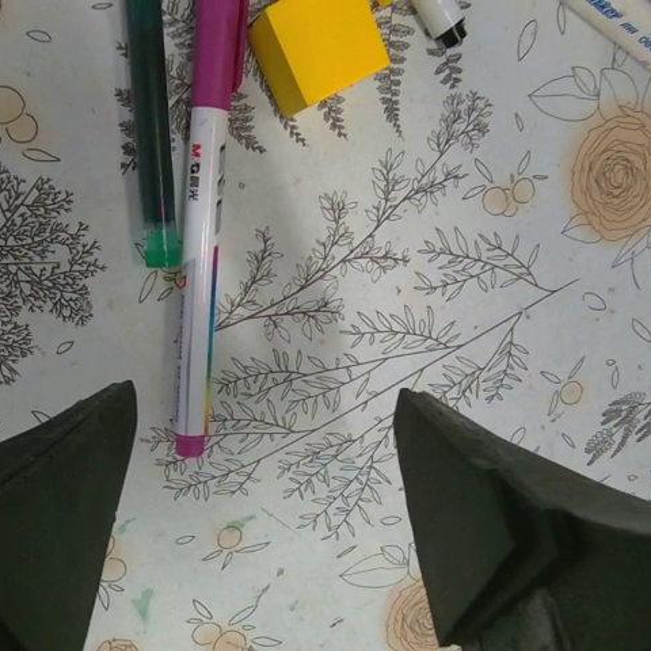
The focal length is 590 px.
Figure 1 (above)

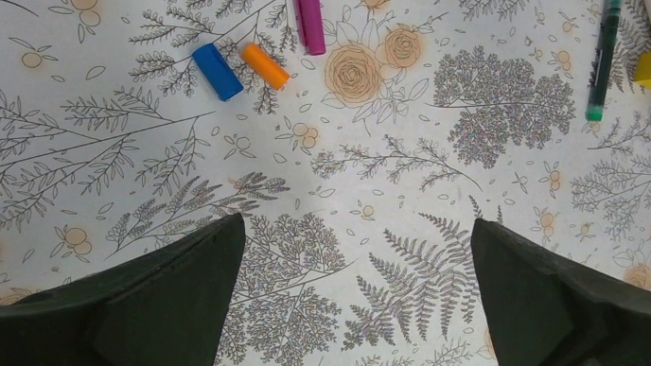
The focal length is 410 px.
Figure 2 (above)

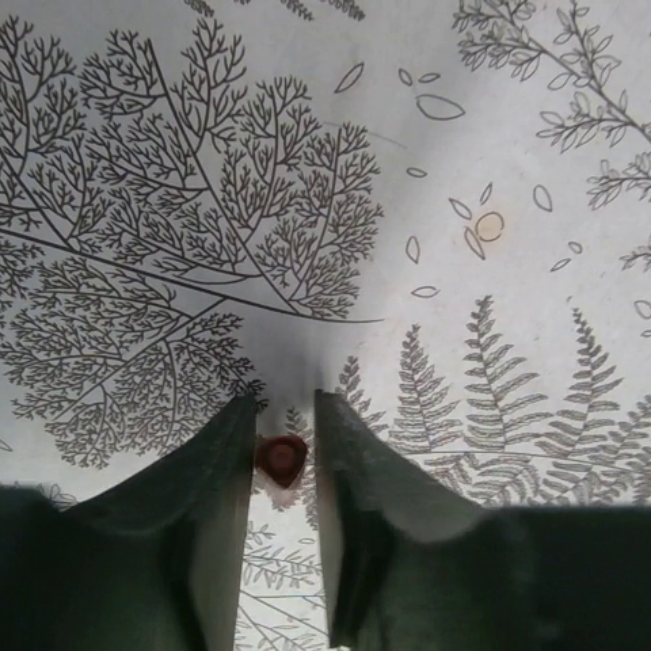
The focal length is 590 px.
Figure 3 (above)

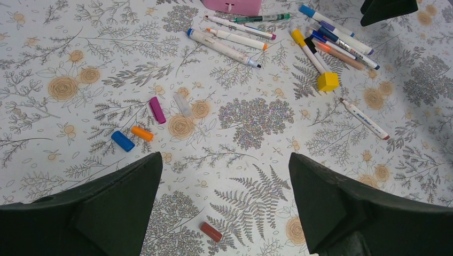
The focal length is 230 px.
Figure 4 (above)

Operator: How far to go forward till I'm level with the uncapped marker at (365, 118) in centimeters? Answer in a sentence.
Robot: That'd be 20.1 cm.
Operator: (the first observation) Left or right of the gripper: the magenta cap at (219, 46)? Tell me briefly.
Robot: Easy: left.
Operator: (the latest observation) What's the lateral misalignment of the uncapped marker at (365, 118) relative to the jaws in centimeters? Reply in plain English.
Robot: 25.1 cm right to line up with the uncapped marker at (365, 118).
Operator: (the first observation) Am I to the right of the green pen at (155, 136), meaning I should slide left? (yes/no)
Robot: yes
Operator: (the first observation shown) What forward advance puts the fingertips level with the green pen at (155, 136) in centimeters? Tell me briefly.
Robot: Around 5.9 cm forward.
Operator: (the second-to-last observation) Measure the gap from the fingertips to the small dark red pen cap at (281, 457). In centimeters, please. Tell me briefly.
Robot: 1.5 cm.
